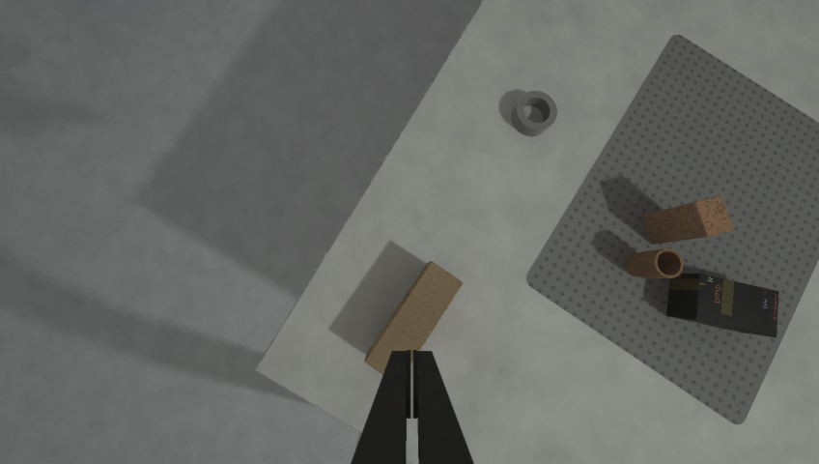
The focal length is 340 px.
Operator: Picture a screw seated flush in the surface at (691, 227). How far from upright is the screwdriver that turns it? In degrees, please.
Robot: 90
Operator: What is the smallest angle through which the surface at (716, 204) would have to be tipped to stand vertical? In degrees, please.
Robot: 90
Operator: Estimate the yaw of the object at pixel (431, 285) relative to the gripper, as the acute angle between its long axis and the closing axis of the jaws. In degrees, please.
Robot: 56
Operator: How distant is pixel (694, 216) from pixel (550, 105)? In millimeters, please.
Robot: 189
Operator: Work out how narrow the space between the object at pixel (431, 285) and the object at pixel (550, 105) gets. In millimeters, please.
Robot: 197
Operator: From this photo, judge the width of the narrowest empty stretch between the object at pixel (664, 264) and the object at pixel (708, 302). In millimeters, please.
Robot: 27
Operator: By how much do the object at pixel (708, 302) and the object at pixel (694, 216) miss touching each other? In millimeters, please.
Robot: 38
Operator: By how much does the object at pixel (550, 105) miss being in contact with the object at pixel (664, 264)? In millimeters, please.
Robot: 176
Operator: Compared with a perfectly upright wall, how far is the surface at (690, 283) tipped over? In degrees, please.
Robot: 0
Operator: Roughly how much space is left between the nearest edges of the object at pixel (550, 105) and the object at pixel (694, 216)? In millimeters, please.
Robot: 153
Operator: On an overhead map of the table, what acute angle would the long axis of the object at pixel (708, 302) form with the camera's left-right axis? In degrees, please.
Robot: 12
